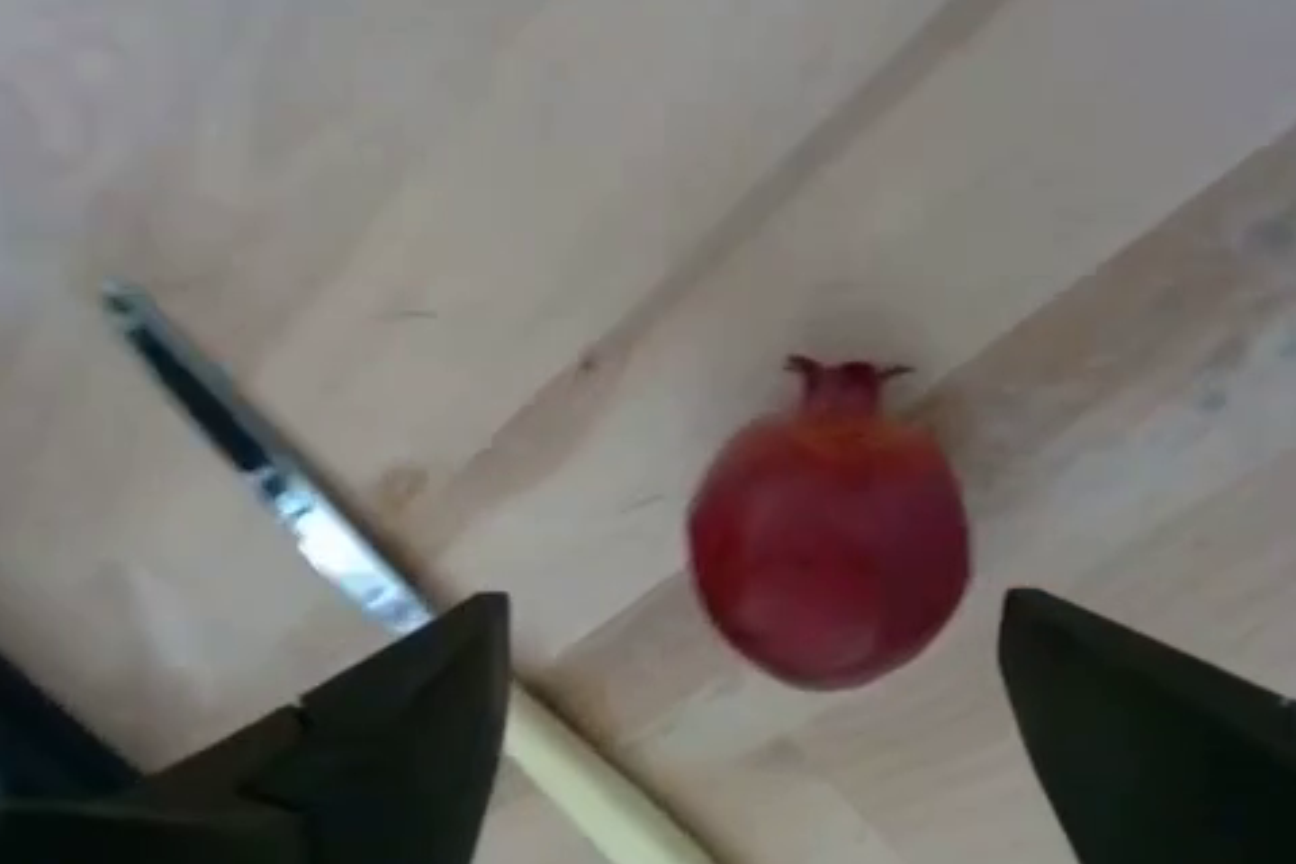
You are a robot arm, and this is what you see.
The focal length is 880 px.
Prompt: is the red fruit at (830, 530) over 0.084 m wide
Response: no

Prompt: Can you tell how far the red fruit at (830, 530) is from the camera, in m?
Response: Estimated at 0.141 m.

